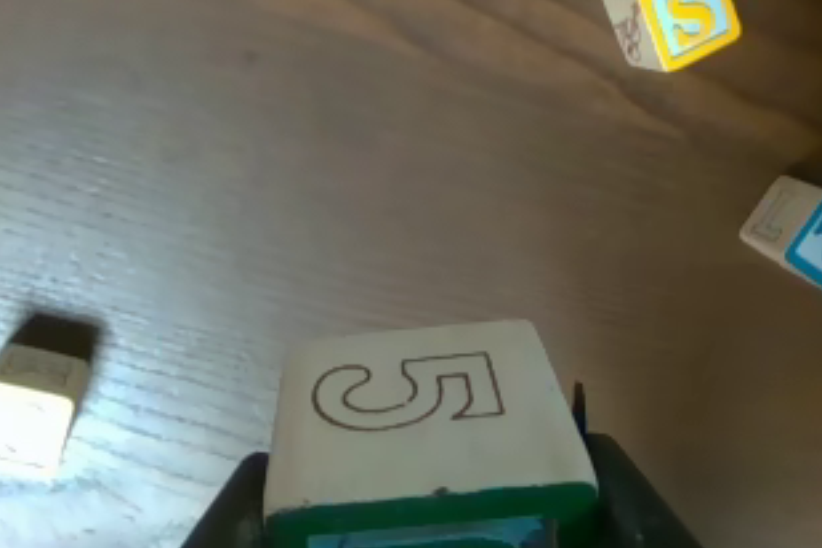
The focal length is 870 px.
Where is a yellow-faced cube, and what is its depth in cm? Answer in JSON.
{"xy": [669, 1], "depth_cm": 27.8}
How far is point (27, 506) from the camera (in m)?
0.312
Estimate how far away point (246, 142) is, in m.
0.296
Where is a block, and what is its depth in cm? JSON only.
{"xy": [432, 474], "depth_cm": 7.7}
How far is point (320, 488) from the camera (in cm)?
7.7
